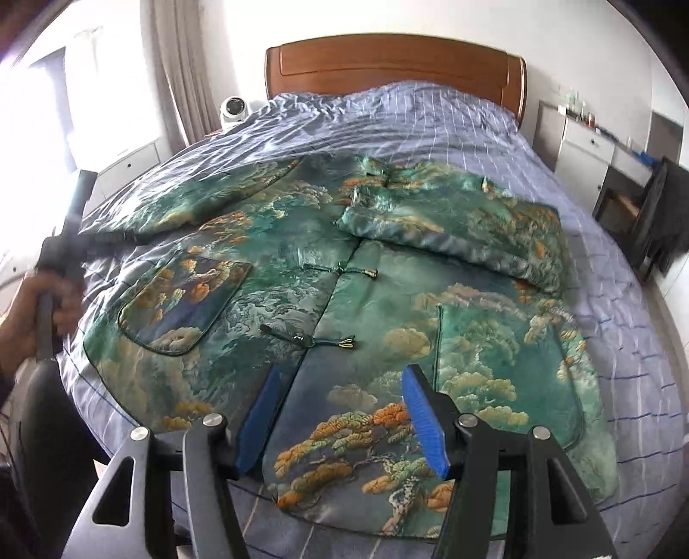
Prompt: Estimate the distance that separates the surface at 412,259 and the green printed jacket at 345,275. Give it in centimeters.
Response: 8

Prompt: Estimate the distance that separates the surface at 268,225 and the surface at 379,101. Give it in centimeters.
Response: 130

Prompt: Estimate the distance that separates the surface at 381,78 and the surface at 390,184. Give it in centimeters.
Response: 145

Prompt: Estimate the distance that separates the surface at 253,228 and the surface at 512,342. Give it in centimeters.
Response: 34

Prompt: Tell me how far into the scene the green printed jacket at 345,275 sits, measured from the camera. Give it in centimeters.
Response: 27

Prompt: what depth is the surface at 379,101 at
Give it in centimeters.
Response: 115

